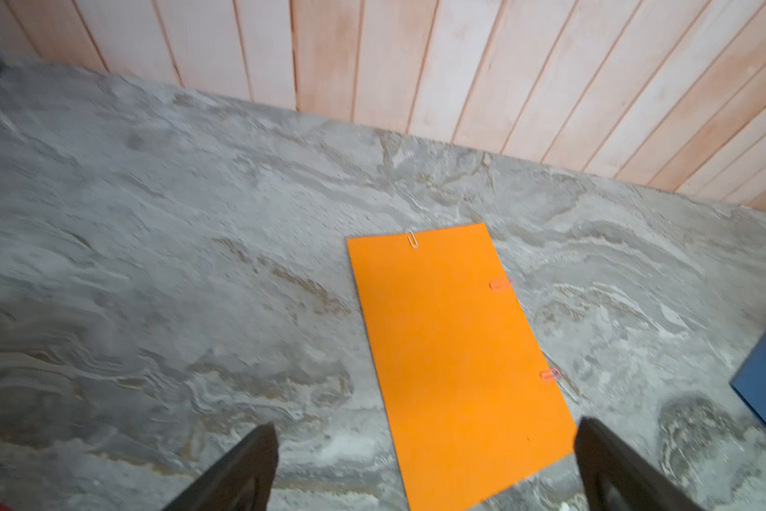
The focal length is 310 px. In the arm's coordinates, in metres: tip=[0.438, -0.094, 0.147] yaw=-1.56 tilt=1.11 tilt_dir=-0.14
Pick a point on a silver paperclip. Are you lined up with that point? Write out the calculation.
Silver paperclip: pixel (412, 238)
Spot straight below the gripper: (370, 466)
Error right in the image ≈ 0.024 m
Error up in the image ≈ 0.180 m
Image right, in the arm's axes = (cos(yaw), sin(yaw)) = (cos(-1.56), sin(-1.56)) = (0.011, -1.000)
Image up, in the arm's axes = (-sin(yaw), cos(yaw)) = (1.000, 0.011)
Move = error right × image right + error up × image up = 0.024 × (0.011, -1.000) + 0.180 × (1.000, 0.011) = (0.180, -0.022) m
Target = tip + move = (0.438, -0.094) + (0.180, -0.022) = (0.618, -0.116) m
Length of the move = √(0.180² + (-0.022)²) = 0.181 m
Lined up (within 0.02 m)? 0.181 ≥ 0.02, so no
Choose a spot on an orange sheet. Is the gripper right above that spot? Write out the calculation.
Orange sheet: pixel (456, 358)
Spot straight below the gripper: (370, 466)
Error right in the image ≈ 0.063 m
Error up in the image ≈ 0.070 m
Image right, in the arm's axes = (cos(yaw), sin(yaw)) = (cos(-1.56), sin(-1.56)) = (0.011, -1.000)
Image up, in the arm's axes = (-sin(yaw), cos(yaw)) = (1.000, 0.011)
Move = error right × image right + error up × image up = 0.063 × (0.011, -1.000) + 0.070 × (1.000, 0.011) = (0.071, -0.062) m
Target = tip + move = (0.438, -0.094) + (0.071, -0.062) = (0.509, -0.156) m
Length of the move = √(0.071² + (-0.062)²) = 0.094 m
Lined up (within 0.02 m)? 0.094 ≥ 0.02, so no
